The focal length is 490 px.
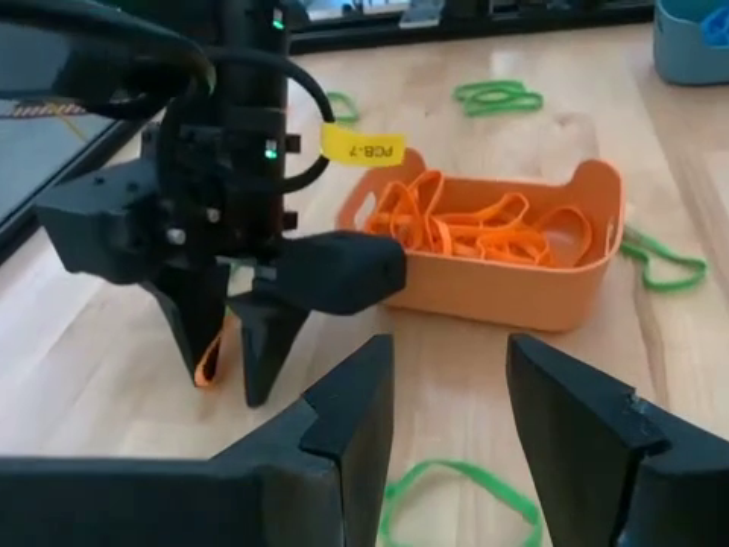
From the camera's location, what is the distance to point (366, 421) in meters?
0.074

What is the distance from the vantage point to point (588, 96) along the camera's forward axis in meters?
0.450

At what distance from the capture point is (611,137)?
397mm

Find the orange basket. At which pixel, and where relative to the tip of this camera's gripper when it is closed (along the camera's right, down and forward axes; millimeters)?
[500,281], offset (50, -16, 138)

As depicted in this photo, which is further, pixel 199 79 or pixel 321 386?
pixel 199 79

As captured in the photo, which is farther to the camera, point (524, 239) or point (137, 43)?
point (524, 239)

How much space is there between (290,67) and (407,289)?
13.1 cm

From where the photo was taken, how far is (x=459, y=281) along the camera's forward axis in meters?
0.259

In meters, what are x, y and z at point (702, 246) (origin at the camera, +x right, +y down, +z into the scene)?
(0.213, -0.017, 0.292)

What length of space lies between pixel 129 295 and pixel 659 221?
377 millimetres

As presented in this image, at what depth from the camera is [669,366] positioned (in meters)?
0.241

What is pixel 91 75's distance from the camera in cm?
16.7

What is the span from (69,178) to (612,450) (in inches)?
22.08

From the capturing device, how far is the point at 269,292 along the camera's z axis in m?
0.246

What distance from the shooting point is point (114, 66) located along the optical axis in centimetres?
17.0

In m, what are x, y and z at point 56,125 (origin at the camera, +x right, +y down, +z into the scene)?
(-1.787, -0.864, 3.015)

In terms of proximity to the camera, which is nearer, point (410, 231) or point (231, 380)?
point (231, 380)

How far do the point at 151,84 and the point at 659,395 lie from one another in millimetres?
263
